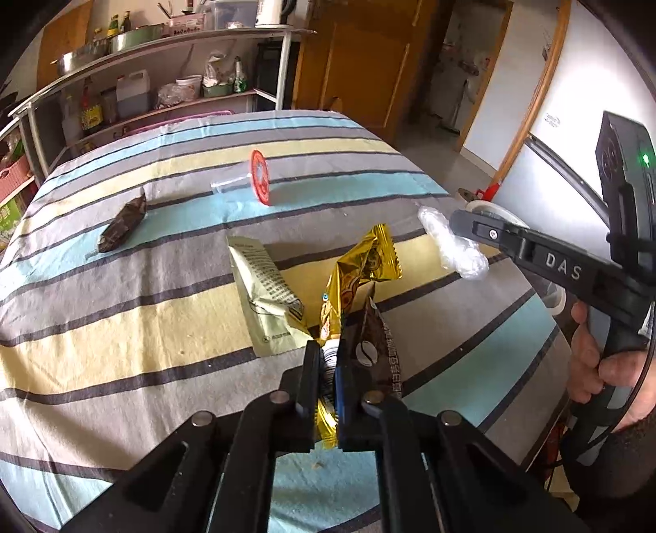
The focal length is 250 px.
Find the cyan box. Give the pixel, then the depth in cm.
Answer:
I can't see the cyan box here.
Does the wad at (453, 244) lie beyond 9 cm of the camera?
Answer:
Yes.
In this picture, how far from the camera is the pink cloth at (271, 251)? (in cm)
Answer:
There isn't a pink cloth in this view.
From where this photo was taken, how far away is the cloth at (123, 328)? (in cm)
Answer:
The picture puts the cloth at (123, 328) at a depth of 11.6 cm.
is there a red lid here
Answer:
Yes.
